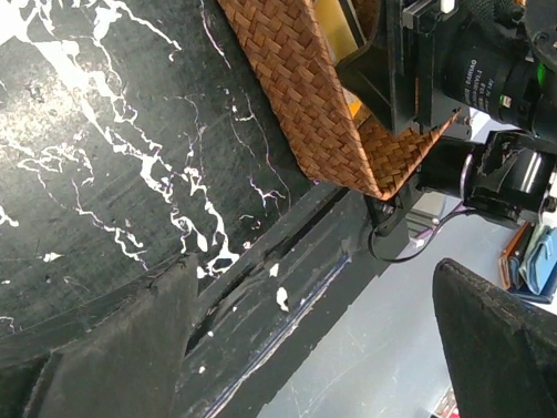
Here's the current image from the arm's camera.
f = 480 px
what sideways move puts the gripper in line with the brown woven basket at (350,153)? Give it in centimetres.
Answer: That's 2.3 centimetres to the right.
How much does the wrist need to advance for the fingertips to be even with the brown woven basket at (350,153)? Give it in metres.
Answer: 0.158 metres from the fingertips.
